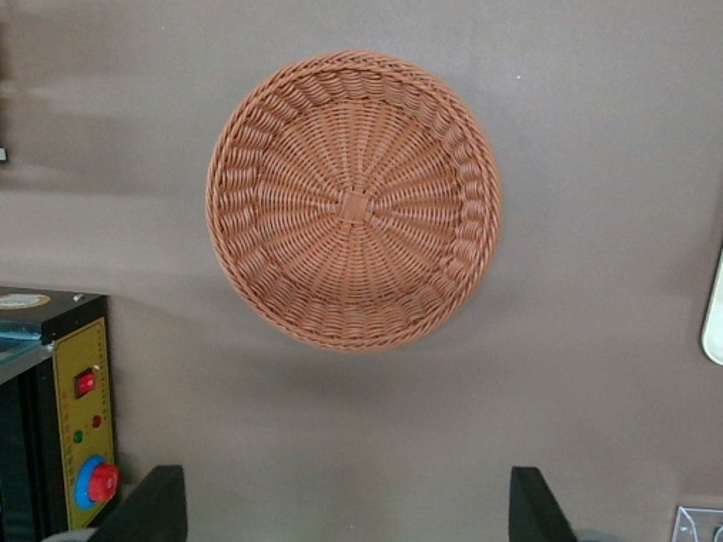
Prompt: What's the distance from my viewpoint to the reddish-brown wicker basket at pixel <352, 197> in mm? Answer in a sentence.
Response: I'd estimate 590 mm.

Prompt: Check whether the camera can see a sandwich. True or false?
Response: False.

